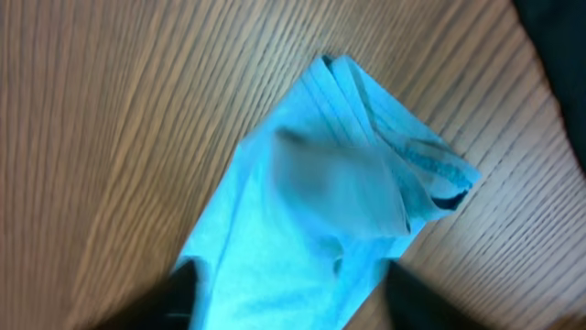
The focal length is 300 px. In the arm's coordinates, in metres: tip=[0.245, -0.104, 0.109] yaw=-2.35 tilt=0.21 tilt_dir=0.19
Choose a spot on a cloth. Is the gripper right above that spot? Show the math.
Cloth: at (344, 174)
Spot straight below the gripper: (318, 170)
Gap right in the picture ~ 0.017 m
Gap up in the picture ~ -0.002 m
Picture right, in the arm's axes = (cos(yaw), sin(yaw)) = (cos(-2.35), sin(-2.35)) = (-0.703, -0.711)
Picture up, in the arm's axes = (-sin(yaw), cos(yaw)) = (0.711, -0.703)
Move = gap right * picture right + gap up * picture up = 0.017 * (-0.703, -0.711) + (-0.002) * (0.711, -0.703) = (-0.013, -0.011) m
New position = tip + move = (0.245, -0.104) + (-0.013, -0.011) = (0.232, -0.115) m
Distance to move = sqrt((-0.013)**2 + (-0.011)**2) = 0.017 m
Lined up (within 0.02 m)? 0.017 < 0.02, so yes
